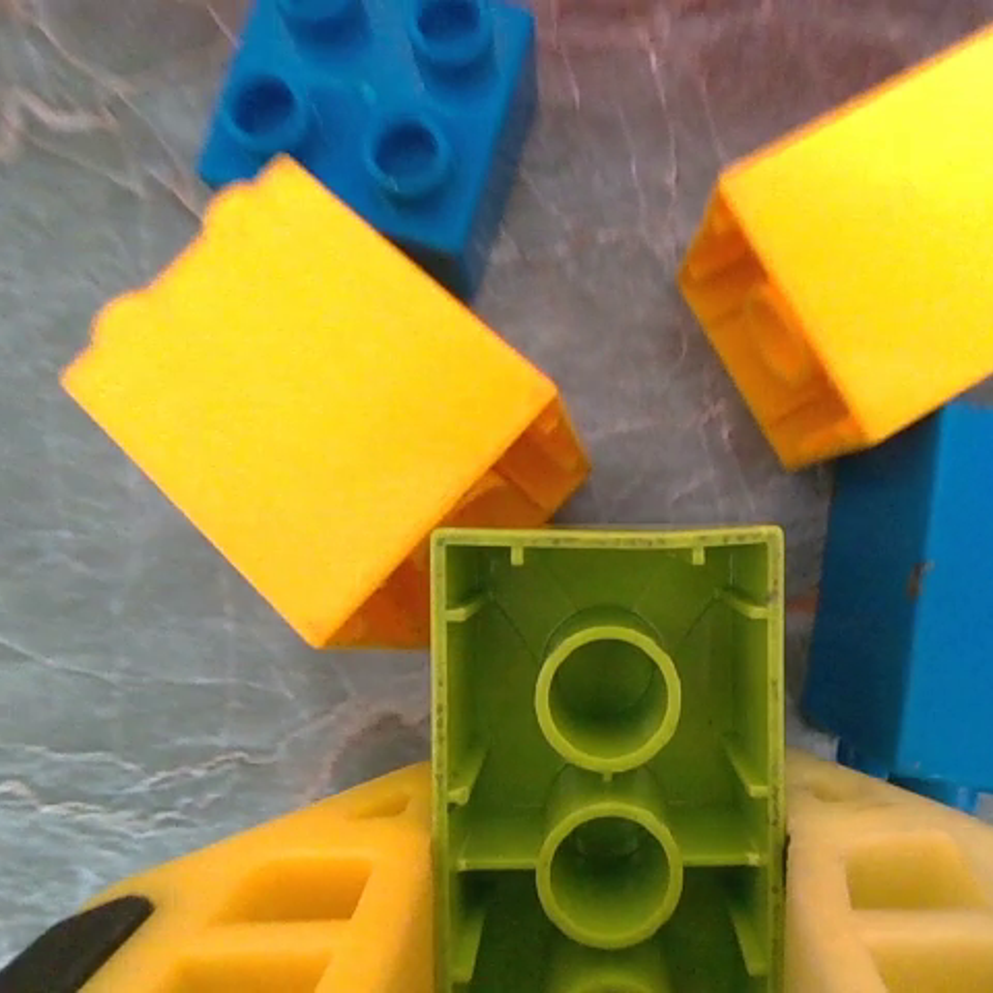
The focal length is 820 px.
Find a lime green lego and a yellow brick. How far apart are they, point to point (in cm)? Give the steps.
Lime green lego: at (609, 838), depth ≈ 8.1 cm
Yellow brick: at (884, 257), depth ≈ 8.3 cm
Difference across the image ≈ 6.5 cm
Depth difference = 8.3 − 8.1 = 0.2 cm
Straight-line distance = √(difference across the image² + depth difference²) = √(6.5² + 0.2²) = 6.5 cm
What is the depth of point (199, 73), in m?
0.11
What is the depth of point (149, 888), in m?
0.07
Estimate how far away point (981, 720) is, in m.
0.08
